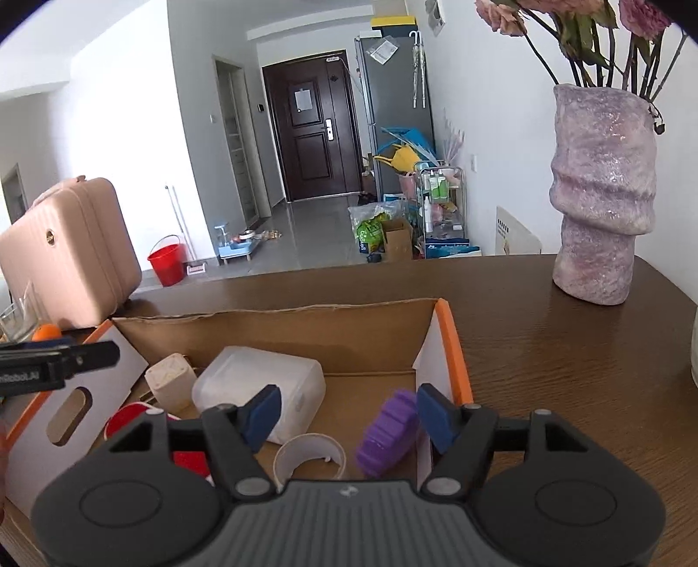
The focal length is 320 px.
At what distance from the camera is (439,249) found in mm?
1717

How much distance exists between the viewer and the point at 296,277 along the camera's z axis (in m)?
0.454

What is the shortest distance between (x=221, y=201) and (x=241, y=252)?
62.3 cm

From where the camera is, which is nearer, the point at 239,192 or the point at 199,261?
the point at 199,261

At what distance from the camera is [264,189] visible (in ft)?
12.464

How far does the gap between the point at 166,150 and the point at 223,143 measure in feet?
2.540

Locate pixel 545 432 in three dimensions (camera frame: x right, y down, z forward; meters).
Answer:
(0.055, 0.033, 0.075)

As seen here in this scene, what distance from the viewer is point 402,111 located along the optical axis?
2.372m

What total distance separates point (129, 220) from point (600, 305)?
3398 millimetres

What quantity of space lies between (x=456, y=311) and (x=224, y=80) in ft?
12.928

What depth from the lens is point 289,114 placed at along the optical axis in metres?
3.909

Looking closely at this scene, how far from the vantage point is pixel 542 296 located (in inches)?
13.09

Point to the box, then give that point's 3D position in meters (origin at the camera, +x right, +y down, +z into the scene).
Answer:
(271, 325), at (-0.063, 0.008, 0.252)

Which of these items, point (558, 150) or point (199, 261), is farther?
point (199, 261)

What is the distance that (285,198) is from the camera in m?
4.603

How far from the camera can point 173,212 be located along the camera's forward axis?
2.470 metres

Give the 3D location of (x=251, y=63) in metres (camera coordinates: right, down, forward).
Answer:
(-1.334, -3.403, 3.254)

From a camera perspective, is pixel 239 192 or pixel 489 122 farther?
pixel 239 192
